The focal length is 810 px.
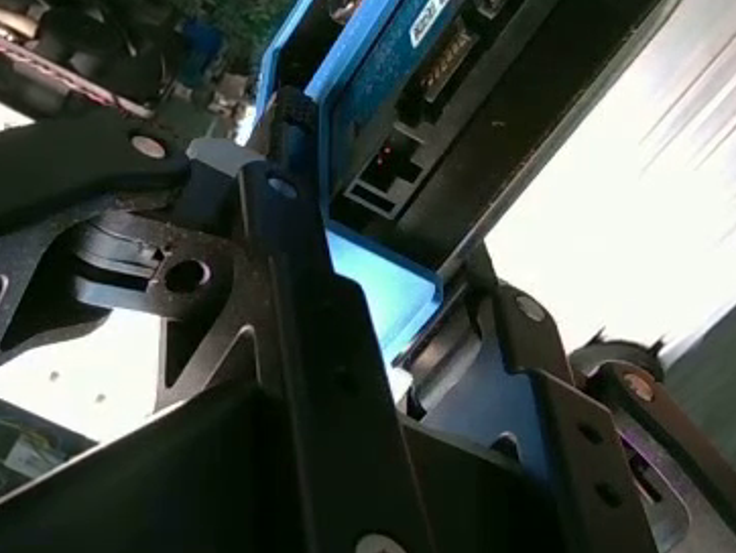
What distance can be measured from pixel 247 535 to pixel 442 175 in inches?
2.93

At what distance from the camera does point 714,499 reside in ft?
0.35

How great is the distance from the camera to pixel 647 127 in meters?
0.49

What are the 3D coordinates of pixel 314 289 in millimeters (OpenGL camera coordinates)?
(-6, -2, -96)

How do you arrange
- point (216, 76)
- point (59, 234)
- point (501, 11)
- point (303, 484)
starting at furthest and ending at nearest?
1. point (216, 76)
2. point (501, 11)
3. point (59, 234)
4. point (303, 484)

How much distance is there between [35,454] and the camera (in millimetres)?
1819

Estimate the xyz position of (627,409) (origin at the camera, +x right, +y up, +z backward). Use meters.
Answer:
(0.037, -0.019, -0.119)

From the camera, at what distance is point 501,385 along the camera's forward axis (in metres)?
0.11

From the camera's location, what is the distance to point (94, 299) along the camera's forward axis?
10.5cm

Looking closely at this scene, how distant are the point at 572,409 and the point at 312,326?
3.6 cm

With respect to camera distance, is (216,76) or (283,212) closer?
(283,212)

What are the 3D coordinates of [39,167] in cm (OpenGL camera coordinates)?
(-3.9, 1.3, -9.2)

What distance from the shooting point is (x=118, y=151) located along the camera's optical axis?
0.10m

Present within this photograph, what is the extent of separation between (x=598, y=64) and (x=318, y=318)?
60mm

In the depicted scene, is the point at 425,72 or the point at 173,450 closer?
the point at 173,450

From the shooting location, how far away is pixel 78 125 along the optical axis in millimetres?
103

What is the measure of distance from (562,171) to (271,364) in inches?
17.68

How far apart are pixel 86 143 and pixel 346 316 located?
0.132 ft

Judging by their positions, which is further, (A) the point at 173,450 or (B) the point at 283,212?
(B) the point at 283,212

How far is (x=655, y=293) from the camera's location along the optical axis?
559 mm

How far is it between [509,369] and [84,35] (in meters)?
0.29

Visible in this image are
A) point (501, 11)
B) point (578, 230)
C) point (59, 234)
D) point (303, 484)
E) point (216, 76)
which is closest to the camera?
point (303, 484)

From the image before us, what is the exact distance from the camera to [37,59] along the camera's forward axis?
0.986 feet
